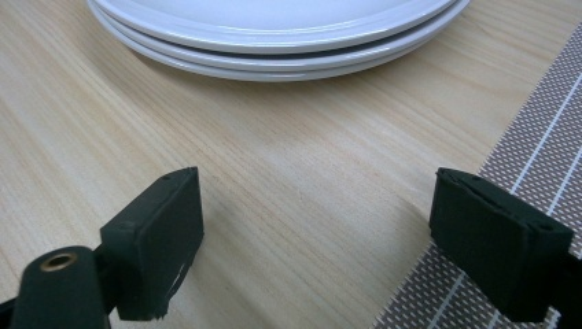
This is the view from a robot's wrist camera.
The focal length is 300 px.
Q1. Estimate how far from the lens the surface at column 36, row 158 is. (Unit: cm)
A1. roughly 11.7cm

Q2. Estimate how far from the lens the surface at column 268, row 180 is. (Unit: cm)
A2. roughly 11.2cm

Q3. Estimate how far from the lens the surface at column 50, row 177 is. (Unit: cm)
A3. roughly 11.3cm

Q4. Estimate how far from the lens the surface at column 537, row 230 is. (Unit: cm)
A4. roughly 5.7cm

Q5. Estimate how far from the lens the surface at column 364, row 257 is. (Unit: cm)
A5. roughly 9.8cm

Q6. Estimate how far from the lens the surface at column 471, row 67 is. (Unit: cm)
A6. roughly 14.0cm

